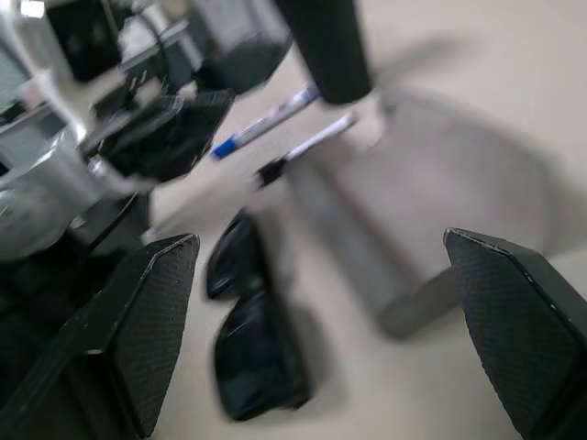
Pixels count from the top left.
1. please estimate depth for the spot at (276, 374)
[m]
Roughly 0.164 m from the viewpoint.
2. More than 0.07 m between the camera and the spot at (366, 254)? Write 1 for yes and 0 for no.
1
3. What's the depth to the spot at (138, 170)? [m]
I'd estimate 0.191 m.
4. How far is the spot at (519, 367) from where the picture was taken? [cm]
The camera is 6.9 cm from the spot at (519, 367).
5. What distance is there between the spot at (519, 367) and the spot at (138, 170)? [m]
Roughly 0.180 m in a straight line.
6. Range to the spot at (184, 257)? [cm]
The depth is 9.2 cm.
